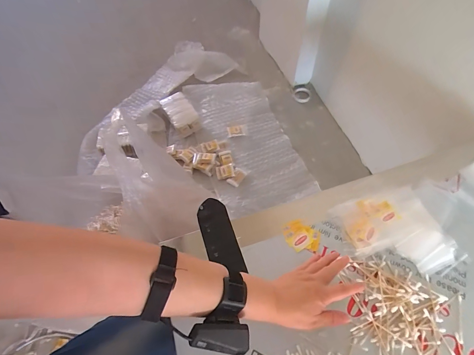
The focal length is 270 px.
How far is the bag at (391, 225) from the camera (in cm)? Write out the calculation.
Endpoints: (347, 240), (422, 203)
True span ≈ 15.7 cm
Apparent span = √((422 − 347)² + (240 − 203)²) = 84 px
Distance = focal length × true span ÷ apparent span = 270 × 15.7 ÷ 84 = 50.5 cm
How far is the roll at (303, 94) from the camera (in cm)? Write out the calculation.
Endpoints: (293, 94), (311, 94)
True span ≈ 8.9 cm
Apparent span = 311 − 293 = 18 px
Distance = focal length × true span ÷ apparent span = 270 × 8.9 ÷ 18 = 133.5 cm
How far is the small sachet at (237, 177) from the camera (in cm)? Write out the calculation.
Endpoints: (242, 170), (230, 184)
True span ≈ 7.8 cm
Apparent span = √((242 − 230)² + (184 − 170)²) = 18 px
Distance = focal length × true span ÷ apparent span = 270 × 7.8 ÷ 18 = 117.0 cm
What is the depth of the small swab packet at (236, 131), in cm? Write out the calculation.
Endpoints: (227, 132), (247, 129)
True span ≈ 9.1 cm
Apparent span = √((247 − 227)² + (132 − 129)²) = 20 px
Distance = focal length × true span ÷ apparent span = 270 × 9.1 ÷ 20 = 122.8 cm
